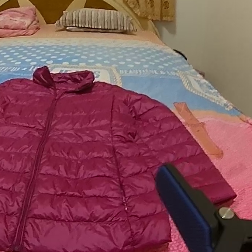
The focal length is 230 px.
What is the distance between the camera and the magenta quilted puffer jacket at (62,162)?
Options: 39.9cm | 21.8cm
39.9cm
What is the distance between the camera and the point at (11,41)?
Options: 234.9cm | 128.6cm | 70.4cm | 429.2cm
128.6cm
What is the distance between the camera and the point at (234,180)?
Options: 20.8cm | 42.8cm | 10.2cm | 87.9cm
42.8cm
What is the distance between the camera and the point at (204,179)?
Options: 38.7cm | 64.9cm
38.7cm
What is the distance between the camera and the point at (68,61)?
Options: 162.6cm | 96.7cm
96.7cm
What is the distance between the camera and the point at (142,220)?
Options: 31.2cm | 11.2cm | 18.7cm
31.2cm
